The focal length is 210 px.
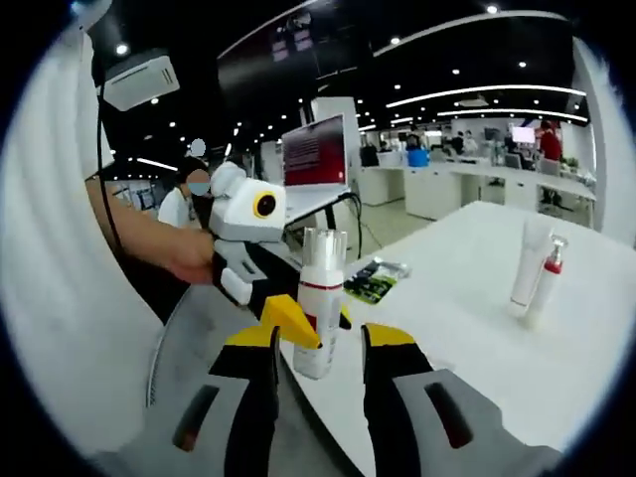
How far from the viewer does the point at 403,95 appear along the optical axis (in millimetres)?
4207

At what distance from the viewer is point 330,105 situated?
13.114ft

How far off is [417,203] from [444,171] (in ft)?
2.187

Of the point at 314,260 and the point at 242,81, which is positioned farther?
the point at 242,81

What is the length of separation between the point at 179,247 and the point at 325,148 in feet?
1.809

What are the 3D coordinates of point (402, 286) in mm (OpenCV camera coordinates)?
(184, 116, 431)

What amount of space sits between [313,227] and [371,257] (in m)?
1.575

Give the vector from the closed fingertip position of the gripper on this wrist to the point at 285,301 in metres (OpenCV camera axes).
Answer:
(-0.035, -0.008, 0.015)

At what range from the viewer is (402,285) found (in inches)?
17.17

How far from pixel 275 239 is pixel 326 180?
0.470 m

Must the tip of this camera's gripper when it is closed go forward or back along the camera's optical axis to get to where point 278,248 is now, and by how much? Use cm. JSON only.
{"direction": "forward", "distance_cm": 9.5}

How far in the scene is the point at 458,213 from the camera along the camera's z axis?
0.783m

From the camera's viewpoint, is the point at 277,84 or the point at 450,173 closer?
the point at 277,84

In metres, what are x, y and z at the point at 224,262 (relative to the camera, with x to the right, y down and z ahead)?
(-0.083, 0.025, 0.168)

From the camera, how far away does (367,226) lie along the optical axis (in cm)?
284.1

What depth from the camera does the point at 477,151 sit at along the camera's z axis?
12.910ft

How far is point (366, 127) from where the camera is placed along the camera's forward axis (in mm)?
4715

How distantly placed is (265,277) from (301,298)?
40 mm

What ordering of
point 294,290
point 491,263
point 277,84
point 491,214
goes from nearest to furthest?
point 294,290 < point 491,263 < point 277,84 < point 491,214

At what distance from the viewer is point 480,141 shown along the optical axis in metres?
3.794

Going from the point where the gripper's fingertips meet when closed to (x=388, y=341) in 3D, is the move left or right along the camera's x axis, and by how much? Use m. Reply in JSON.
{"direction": "right", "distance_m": 0.019}

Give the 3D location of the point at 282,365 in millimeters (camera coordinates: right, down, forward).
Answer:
(-61, 215, 294)

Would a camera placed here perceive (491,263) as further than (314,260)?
Yes

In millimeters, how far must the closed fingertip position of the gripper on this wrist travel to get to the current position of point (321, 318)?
11

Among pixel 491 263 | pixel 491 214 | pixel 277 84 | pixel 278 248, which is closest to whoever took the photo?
pixel 278 248

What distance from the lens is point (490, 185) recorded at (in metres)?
3.724

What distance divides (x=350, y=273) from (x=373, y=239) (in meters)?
1.971
